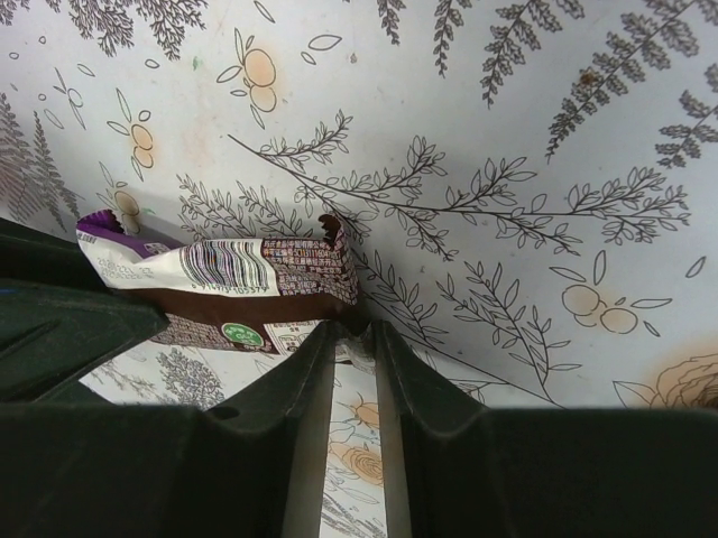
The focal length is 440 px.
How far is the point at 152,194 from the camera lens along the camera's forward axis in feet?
0.553

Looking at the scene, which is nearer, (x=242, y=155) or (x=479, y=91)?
(x=479, y=91)

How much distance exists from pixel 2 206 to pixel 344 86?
0.721 ft

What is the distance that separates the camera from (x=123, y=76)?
143mm

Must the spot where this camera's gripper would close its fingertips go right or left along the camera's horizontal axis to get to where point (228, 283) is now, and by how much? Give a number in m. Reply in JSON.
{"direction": "left", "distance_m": 0.041}

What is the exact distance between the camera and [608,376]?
122mm

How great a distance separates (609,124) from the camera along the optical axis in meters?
0.090

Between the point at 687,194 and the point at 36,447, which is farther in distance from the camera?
the point at 687,194

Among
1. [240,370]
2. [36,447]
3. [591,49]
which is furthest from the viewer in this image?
[240,370]

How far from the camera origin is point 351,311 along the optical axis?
142 millimetres

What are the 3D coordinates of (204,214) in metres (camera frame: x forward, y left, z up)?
(0.161, 0.057, 0.022)

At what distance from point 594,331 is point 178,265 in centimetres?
12.7

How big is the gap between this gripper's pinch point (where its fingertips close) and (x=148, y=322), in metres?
0.081

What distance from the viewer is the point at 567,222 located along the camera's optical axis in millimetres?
105

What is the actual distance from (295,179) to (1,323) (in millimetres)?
112

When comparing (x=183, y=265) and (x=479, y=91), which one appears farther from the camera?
(x=183, y=265)

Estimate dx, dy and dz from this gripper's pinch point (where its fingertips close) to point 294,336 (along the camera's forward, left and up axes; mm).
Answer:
(6, 21, -3)

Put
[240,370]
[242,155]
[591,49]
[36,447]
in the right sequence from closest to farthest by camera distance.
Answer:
1. [36,447]
2. [591,49]
3. [242,155]
4. [240,370]

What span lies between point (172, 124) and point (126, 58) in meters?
0.023

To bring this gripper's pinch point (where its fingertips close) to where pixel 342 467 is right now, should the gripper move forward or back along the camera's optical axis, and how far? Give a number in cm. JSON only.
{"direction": "forward", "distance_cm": 6.7}

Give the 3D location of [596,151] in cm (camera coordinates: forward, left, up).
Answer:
(9.4, -5.1, 2.6)

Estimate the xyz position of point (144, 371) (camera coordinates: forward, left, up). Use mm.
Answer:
(261, 128, -58)

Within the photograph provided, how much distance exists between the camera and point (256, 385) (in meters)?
0.091

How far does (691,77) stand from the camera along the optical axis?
0.264 feet

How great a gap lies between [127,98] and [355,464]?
0.179 meters

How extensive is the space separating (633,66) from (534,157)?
0.081 feet

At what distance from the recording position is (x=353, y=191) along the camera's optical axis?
12.7cm
